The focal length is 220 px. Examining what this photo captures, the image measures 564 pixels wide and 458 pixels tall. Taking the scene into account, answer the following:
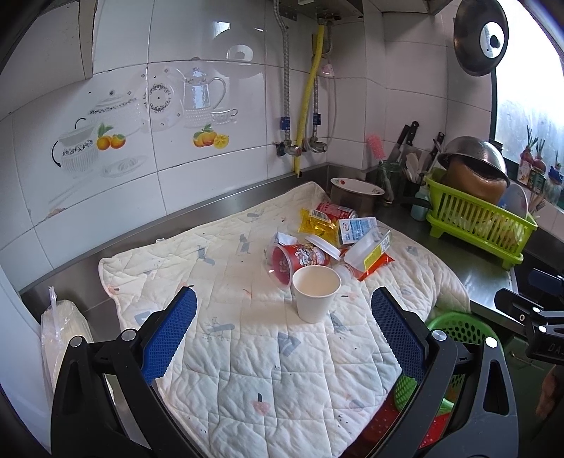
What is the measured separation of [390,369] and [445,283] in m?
0.273

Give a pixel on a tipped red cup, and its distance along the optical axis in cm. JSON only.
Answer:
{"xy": [299, 259], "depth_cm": 39.7}

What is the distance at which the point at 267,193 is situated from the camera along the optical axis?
25.37 inches

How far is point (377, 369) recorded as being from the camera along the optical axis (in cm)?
25.5

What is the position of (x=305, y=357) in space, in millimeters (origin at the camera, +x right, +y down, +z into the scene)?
(32, 197, 287)

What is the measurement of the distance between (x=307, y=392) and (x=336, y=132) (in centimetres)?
81.9

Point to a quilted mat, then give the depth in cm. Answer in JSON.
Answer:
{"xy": [246, 352], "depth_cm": 29.3}

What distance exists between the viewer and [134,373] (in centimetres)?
4.5

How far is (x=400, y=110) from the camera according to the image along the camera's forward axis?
2.400 ft

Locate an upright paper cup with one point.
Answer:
(316, 292)

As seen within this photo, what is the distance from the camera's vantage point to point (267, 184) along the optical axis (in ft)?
2.074

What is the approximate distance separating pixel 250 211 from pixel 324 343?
41.2 centimetres

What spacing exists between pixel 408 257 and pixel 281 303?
33.2cm

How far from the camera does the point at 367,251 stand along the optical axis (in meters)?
0.429

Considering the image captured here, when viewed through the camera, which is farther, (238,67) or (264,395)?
(238,67)

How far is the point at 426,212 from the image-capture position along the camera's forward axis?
25.40 inches

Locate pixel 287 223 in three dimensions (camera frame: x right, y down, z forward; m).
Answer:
(0.011, -0.014, 0.650)

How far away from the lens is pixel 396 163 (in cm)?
70.6

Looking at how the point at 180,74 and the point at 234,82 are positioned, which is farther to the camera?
the point at 234,82

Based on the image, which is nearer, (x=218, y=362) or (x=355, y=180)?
(x=218, y=362)
